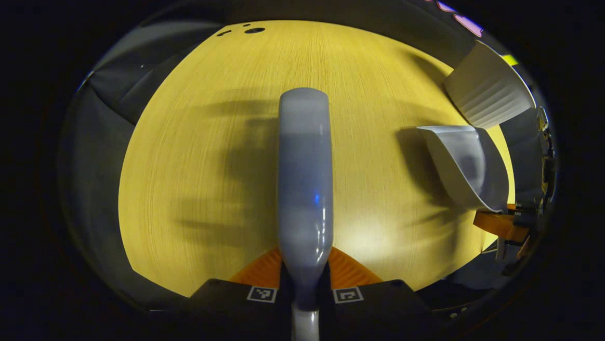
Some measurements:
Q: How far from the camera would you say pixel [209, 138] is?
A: That's 17.3cm.
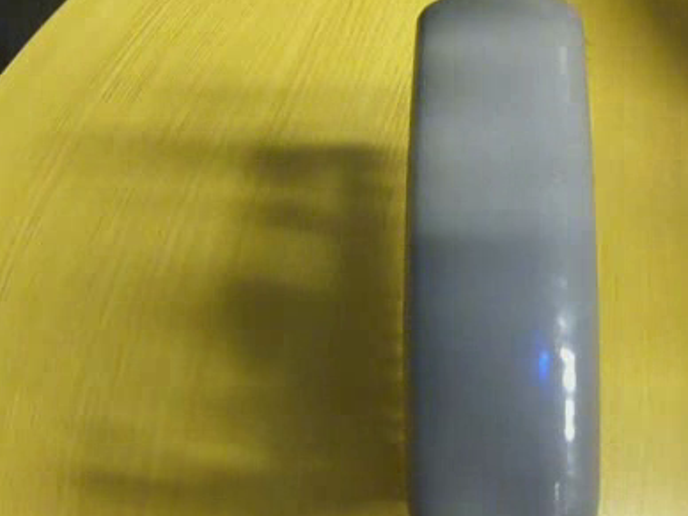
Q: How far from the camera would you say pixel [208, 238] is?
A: That's 23.9cm.
